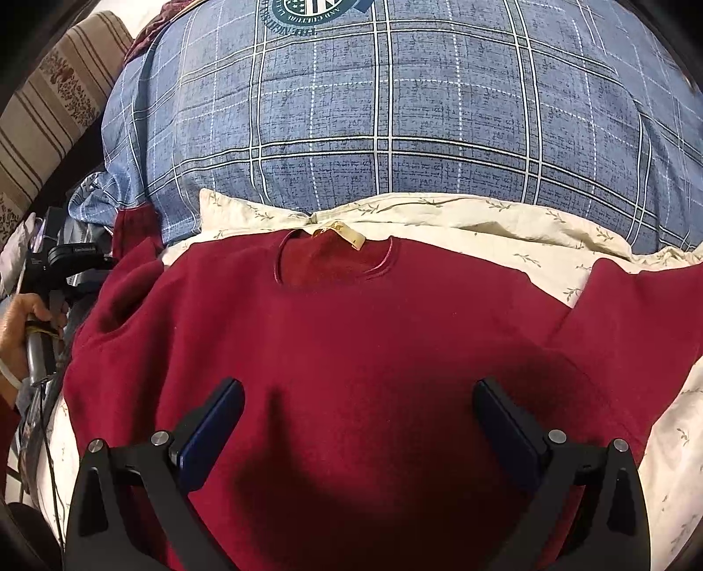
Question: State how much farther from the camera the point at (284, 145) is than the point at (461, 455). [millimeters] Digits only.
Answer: 173

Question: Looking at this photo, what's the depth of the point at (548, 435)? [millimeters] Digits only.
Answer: 63

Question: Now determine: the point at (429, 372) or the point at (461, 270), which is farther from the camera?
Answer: point at (461, 270)

